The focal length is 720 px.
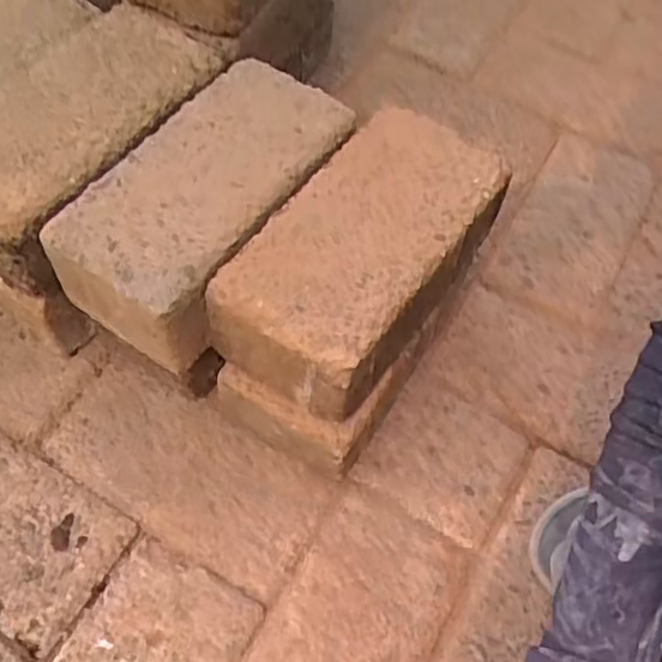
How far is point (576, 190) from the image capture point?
2.238ft

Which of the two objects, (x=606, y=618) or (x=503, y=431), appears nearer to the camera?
(x=606, y=618)

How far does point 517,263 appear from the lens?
0.66m

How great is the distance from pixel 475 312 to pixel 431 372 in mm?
70

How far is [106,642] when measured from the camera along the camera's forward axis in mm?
474

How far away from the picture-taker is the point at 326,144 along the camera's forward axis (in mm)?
506

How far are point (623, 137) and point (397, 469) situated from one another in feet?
1.40

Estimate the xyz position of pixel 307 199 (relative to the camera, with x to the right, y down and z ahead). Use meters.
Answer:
(-0.015, -0.084, 0.464)

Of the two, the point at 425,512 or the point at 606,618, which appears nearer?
the point at 606,618

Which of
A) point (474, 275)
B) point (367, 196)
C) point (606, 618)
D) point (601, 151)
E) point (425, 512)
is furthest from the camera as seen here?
point (601, 151)

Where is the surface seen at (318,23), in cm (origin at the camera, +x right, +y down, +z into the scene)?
(-1.3, -30.6, 72.1)

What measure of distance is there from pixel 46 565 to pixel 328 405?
0.23 meters

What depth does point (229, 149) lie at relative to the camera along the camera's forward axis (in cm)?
48.5

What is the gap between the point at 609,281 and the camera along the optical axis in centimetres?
64.9

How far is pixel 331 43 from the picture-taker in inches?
32.07

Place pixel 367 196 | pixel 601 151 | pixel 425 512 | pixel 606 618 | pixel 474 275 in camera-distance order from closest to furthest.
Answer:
1. pixel 606 618
2. pixel 367 196
3. pixel 425 512
4. pixel 474 275
5. pixel 601 151

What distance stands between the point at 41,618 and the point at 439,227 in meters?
0.37

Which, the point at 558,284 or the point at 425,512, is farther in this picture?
the point at 558,284

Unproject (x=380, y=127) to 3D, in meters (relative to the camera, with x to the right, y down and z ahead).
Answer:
(0.034, -0.140, 0.501)

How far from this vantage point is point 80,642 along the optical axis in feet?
1.55

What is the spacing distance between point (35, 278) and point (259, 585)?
257mm

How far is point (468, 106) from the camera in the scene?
78.5 centimetres

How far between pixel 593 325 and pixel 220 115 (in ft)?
1.18
